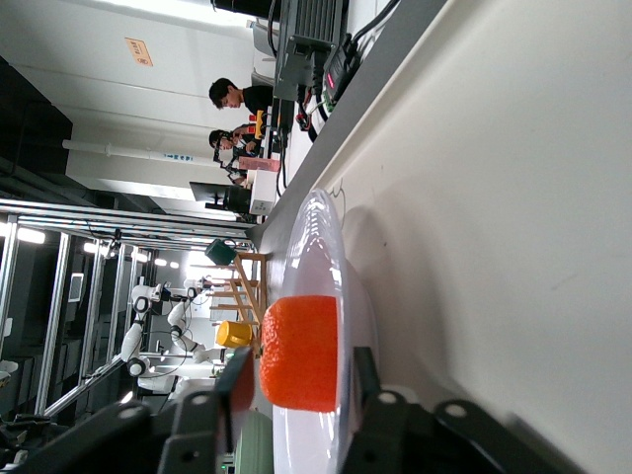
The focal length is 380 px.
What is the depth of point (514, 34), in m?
0.124
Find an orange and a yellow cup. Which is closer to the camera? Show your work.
Orange: pixel (299, 333), depth ≈ 19.9 cm
Yellow cup: pixel (233, 335), depth ≈ 96.4 cm
Compare the depths: 19.9 < 96.4
Closer: orange
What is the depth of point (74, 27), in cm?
328.8
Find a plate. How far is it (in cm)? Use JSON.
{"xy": [310, 438], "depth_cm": 27.6}
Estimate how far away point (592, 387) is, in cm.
8.4
